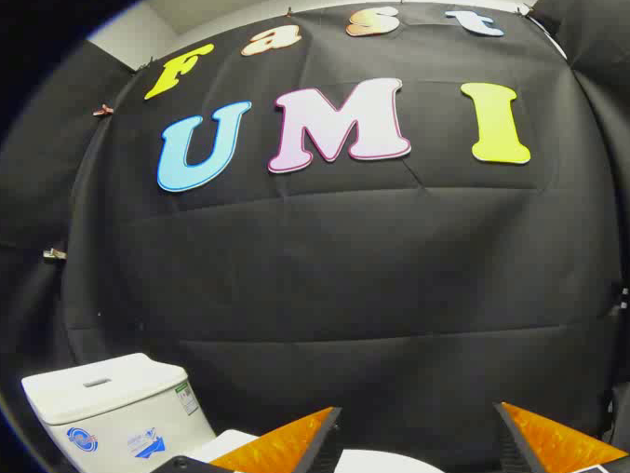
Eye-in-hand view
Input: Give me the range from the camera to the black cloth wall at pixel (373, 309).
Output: approximately 26.7 inches
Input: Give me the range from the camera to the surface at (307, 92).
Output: approximately 32.2 inches
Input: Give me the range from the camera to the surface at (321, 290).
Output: approximately 28.0 inches
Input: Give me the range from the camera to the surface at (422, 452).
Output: approximately 22.9 inches
